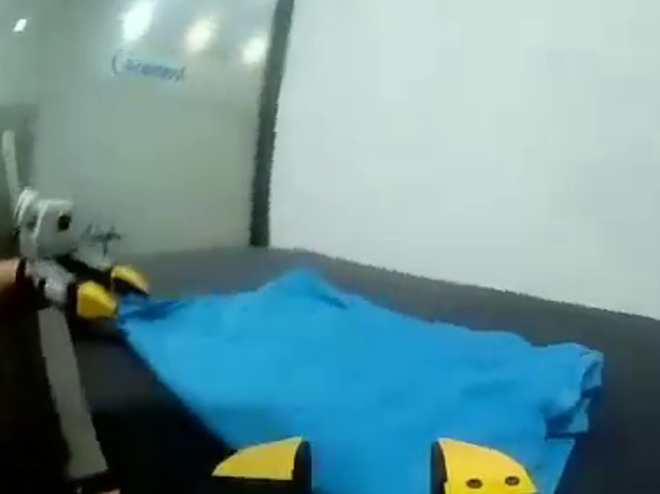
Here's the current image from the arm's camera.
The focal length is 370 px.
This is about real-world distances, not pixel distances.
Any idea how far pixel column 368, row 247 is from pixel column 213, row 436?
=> The direct distance between pixel column 368, row 247 and pixel column 213, row 436 works out to 78.2 cm.
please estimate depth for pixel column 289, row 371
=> From the viewpoint of this photo, pixel column 289, row 371 is 30.1 cm away.
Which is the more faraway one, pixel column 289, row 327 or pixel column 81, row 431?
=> Depth comparison of pixel column 289, row 327 and pixel column 81, row 431: the farther is pixel column 81, row 431.
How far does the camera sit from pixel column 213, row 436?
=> Pixel column 213, row 436 has a depth from the camera of 20.5 cm.
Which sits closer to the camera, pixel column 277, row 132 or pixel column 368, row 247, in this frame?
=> Of the two, pixel column 277, row 132 and pixel column 368, row 247, the one nearest the camera is pixel column 368, row 247.
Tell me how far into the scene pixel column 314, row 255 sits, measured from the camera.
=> The distance between the lens and pixel column 314, row 255 is 105.3 cm.
